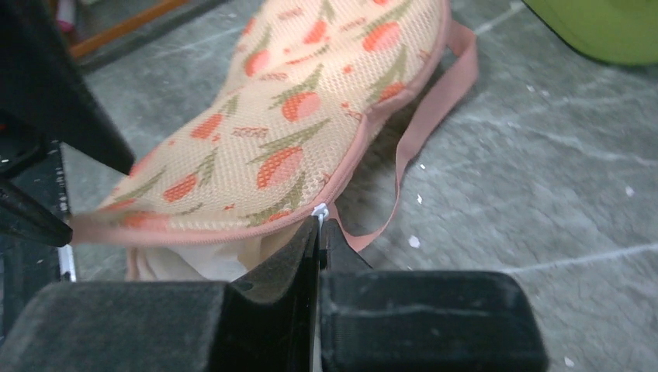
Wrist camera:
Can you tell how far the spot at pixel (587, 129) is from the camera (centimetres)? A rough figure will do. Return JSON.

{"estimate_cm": 22}

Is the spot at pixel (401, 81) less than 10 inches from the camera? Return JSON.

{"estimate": true}

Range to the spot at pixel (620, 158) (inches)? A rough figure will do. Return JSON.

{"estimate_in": 8}

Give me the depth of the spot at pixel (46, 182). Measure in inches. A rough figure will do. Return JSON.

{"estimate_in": 12}

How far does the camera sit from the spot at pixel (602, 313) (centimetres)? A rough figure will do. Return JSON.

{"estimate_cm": 18}

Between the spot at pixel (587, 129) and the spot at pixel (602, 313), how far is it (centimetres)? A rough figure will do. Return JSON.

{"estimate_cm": 12}

